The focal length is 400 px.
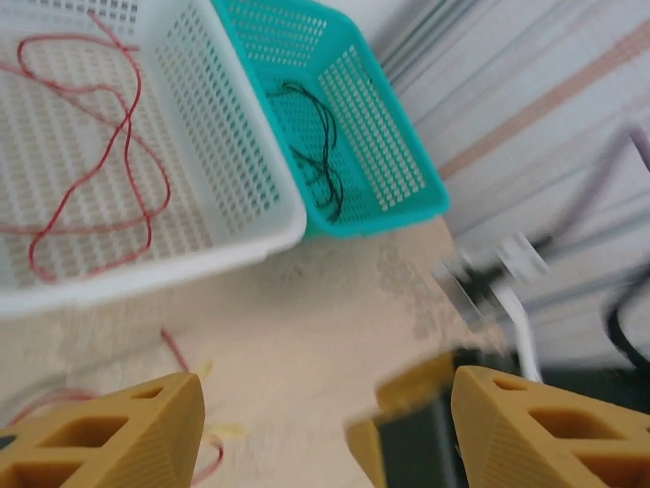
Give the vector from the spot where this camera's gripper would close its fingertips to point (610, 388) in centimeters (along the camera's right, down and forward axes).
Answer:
(14.2, 3.8, 9.9)

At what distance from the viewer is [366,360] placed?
0.480m

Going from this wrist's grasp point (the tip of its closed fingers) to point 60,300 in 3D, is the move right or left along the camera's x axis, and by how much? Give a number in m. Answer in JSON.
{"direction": "left", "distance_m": 0.152}

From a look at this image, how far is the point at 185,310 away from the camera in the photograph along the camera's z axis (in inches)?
14.76

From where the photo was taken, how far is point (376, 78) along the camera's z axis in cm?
59.4

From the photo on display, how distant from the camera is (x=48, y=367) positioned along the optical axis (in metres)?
0.294

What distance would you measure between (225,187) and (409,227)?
34.2cm

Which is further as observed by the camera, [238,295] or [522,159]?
[522,159]

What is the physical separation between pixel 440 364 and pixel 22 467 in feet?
0.804

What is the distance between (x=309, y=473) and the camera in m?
0.379

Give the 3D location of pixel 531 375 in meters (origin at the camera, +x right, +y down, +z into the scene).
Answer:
(0.103, 0.065, 0.191)

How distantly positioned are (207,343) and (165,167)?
0.624ft

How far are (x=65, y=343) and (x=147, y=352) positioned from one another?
0.063 metres

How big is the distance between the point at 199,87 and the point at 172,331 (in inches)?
10.20

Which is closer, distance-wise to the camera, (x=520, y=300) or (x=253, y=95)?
(x=253, y=95)

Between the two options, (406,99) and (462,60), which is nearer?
(462,60)

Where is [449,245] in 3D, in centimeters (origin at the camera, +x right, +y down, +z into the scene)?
(22.8, 0.7, 70.3)

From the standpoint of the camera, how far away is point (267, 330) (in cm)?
41.8

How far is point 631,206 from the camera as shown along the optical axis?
1.923 feet

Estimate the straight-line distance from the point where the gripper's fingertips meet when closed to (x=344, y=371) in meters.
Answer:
0.380

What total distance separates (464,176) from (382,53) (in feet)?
1.033

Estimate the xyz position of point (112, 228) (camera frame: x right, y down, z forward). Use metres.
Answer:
(-0.191, -0.012, 0.360)

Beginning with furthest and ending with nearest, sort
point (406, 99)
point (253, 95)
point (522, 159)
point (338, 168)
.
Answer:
point (406, 99) → point (522, 159) → point (338, 168) → point (253, 95)

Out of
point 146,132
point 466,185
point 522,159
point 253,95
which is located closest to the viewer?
point 253,95

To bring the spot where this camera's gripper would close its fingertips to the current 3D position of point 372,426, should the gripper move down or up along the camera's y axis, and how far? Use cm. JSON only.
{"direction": "down", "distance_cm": 6.3}

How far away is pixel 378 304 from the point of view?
21.03 inches

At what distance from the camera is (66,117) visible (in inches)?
14.90
